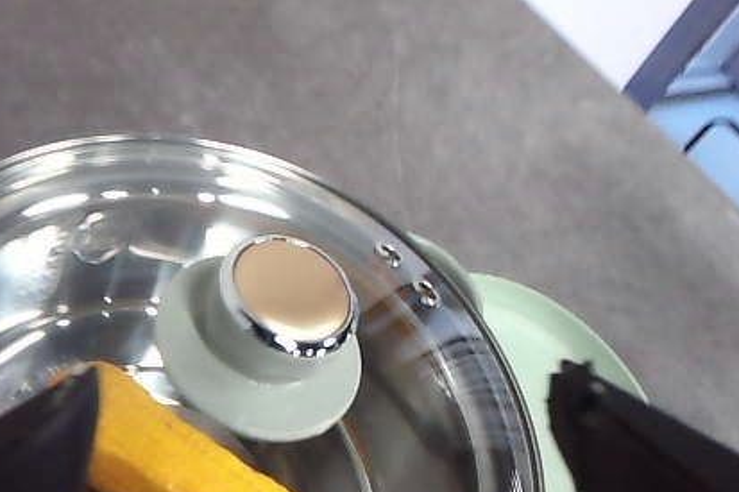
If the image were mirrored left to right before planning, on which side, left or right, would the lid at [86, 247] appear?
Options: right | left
right

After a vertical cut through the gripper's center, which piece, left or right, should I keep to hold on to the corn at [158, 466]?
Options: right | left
left

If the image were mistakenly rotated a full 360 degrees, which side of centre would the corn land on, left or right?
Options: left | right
left

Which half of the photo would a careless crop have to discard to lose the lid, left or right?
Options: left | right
left

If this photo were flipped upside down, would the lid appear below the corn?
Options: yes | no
yes

